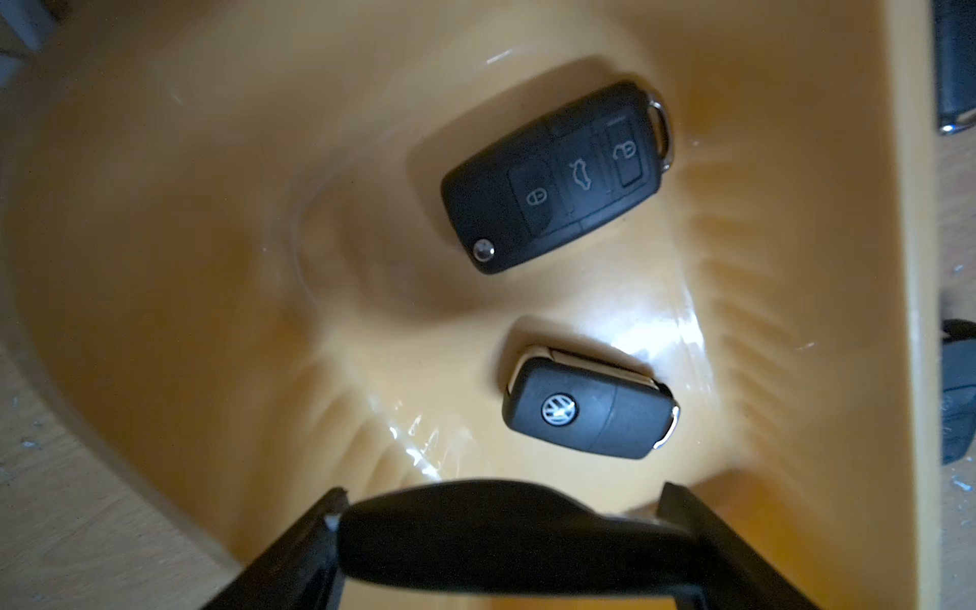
The estimate for the length of the button key near column 554, row 180 is 0.07 metres.
The width of the VW key near column 585, row 408 is 0.03 metres.
Of the VW key near column 585, row 408 and the button key near column 554, row 180, the one sitting further away is the VW key.
In camera coordinates, the black key near column 475, row 544 has a depth of 0.06 metres.
At full length, the VW key near column 585, row 408 measures close to 0.07 metres.
